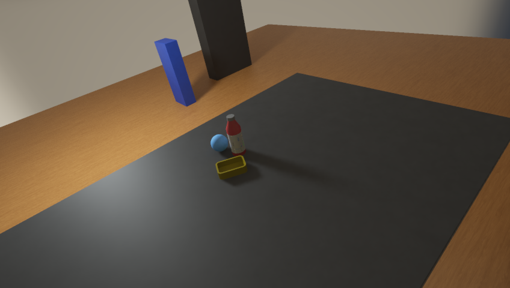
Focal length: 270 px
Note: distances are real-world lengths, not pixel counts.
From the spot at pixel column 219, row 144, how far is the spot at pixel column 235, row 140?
3in
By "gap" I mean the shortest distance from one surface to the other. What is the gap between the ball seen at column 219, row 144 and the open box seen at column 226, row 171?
3in
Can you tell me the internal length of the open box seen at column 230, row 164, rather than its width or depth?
4in
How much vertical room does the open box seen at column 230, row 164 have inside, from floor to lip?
1in
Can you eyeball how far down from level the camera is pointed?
35°
